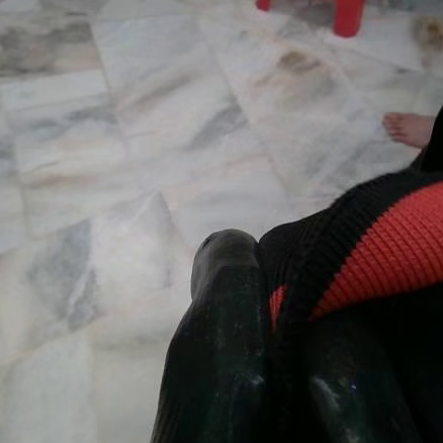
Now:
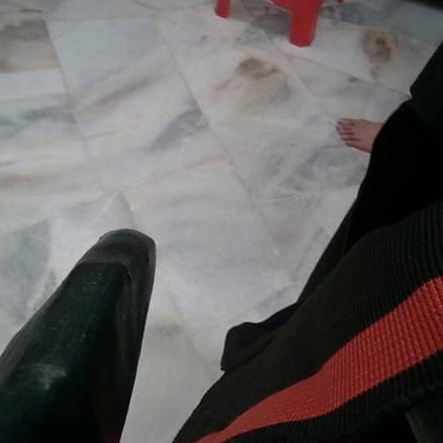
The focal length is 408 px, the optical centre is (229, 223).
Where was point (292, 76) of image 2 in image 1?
[336, 69]
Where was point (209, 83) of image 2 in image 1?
[249, 79]
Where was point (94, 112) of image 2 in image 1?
[135, 112]
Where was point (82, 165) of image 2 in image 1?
[122, 164]
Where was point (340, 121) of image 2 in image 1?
[387, 116]
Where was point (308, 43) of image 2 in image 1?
[354, 34]
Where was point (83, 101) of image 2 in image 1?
[124, 101]
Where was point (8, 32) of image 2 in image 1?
[55, 36]
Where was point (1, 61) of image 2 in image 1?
[48, 64]
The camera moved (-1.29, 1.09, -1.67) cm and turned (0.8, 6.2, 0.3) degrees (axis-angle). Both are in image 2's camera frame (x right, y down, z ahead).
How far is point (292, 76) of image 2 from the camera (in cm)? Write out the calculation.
In image 1: (336, 69)
Lens distortion: small
With the camera's turn undone = (336, 69) rotated by (-0.8, -6.2, -0.3) degrees = (289, 78)
Parallax in x = 289 - 292 = -3 px, too small to triangulate
Depth by eye ≈ 112.0 cm
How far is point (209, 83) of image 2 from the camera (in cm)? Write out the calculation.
In image 1: (249, 79)
Lens distortion: small
With the camera's turn undone = (249, 79) rotated by (-0.8, -6.2, -0.3) degrees = (204, 85)
Parallax in x = 204 - 209 = -5 px, too small to triangulate
Depth by eye ≈ 107.6 cm
